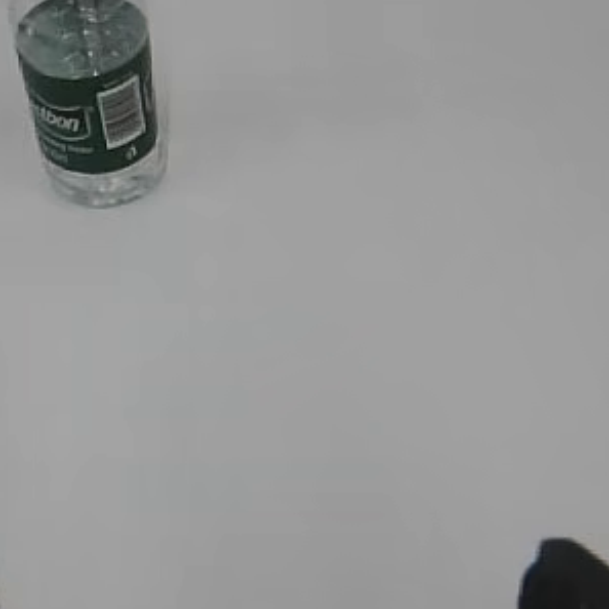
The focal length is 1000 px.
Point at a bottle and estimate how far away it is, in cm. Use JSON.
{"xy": [85, 66], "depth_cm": 42.0}
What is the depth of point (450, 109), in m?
0.516
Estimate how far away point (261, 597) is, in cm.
35.8
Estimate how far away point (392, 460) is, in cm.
39.2
